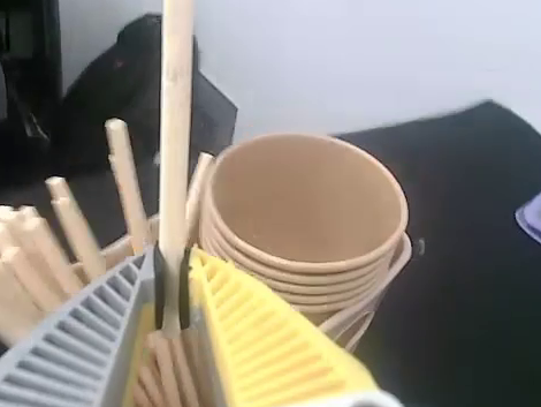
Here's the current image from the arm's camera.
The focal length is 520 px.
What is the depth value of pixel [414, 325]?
40.4cm
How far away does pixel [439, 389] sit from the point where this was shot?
36.6cm
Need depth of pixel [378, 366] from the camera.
37.1cm
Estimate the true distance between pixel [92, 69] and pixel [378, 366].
123.4cm
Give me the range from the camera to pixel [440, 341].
39.7cm
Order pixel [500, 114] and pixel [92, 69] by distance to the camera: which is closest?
Pixel [500, 114]
